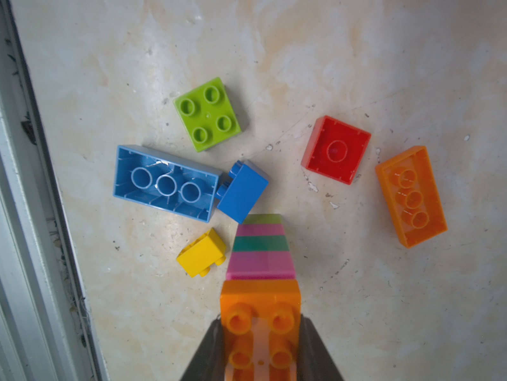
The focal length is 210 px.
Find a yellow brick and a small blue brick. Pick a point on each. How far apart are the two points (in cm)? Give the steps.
Yellow brick: pixel (201, 252), depth ≈ 16.1 cm
Small blue brick: pixel (242, 191), depth ≈ 13.3 cm
Offset in the image plane ≈ 5.3 cm
Depth offset = 16.1 - 13.3 = 2.8 cm
Total distance = √(offset in the image plane² + depth offset²) = √(5.3² + 2.8²) = 6.0 cm
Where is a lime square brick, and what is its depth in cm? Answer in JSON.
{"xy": [207, 113], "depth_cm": 13.3}
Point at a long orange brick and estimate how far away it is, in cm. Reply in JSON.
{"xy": [411, 196], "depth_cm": 15.9}
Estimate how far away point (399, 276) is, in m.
0.184
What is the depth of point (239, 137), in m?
0.156
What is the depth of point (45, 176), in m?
0.167
